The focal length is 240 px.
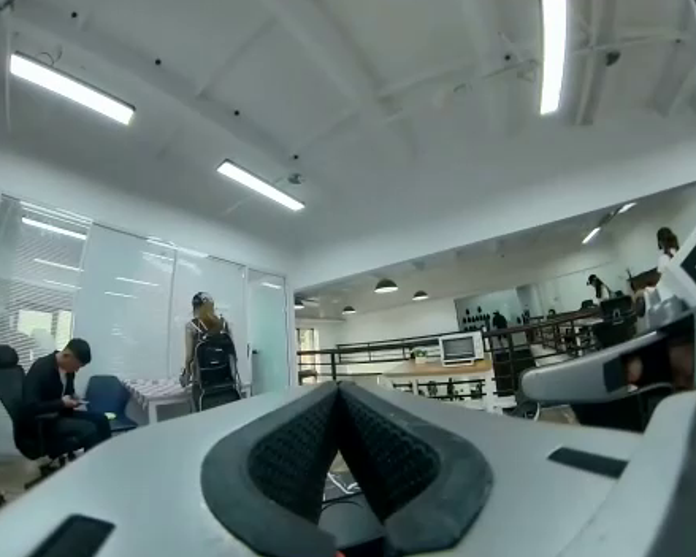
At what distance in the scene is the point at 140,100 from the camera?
5.397 feet

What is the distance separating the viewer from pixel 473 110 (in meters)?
2.554

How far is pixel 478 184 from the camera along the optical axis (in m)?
2.986

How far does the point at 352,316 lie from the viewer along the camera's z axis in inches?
219.15

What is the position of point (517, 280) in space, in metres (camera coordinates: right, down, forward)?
(3.589, 0.060, 4.525)

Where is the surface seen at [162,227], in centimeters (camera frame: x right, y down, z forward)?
(-228.7, -61.5, 243.6)

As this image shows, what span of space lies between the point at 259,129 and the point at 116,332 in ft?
9.508

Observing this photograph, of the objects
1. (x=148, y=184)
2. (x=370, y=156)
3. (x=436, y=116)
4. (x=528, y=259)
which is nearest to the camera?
(x=148, y=184)

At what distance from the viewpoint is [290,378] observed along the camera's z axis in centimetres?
375.9

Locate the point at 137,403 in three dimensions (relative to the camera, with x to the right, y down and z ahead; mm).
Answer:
(-1880, 1167, 1576)

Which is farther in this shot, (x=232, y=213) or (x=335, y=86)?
(x=232, y=213)

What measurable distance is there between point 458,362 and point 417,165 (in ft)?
9.474

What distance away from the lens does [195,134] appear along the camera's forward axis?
90.07 inches

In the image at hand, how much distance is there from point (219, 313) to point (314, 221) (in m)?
2.382

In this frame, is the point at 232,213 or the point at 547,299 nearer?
the point at 232,213

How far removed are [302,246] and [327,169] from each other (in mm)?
1557

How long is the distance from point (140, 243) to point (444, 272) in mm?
5502

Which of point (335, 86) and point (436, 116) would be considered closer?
point (335, 86)

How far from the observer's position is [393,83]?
2257 mm

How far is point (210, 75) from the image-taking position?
177.5cm

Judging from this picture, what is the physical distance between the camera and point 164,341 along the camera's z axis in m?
2.240

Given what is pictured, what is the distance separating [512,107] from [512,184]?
106.8cm

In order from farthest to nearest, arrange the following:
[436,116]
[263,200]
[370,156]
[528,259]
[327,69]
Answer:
1. [528,259]
2. [263,200]
3. [370,156]
4. [436,116]
5. [327,69]
